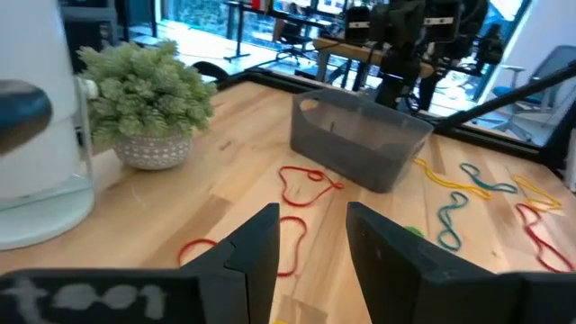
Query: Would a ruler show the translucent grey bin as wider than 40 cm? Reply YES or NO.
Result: NO
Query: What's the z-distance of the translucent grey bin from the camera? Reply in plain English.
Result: I'd estimate 38.8 cm.
